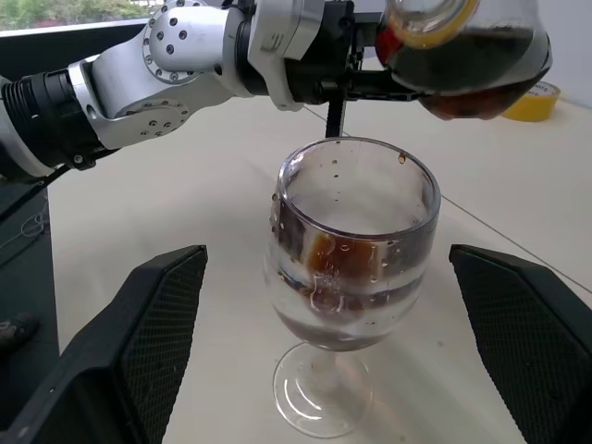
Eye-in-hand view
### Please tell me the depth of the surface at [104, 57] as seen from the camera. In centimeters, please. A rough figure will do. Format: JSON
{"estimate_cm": 24}

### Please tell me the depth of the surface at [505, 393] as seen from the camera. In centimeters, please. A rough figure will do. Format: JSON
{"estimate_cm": 8}

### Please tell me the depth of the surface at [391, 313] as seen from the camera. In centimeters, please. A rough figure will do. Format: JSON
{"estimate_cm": 15}

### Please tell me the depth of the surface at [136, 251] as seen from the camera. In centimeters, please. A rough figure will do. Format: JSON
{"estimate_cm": 35}

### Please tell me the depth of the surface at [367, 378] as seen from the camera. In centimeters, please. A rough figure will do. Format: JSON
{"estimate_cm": 25}

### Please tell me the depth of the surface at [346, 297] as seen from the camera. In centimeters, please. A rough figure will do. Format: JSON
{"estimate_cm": 14}

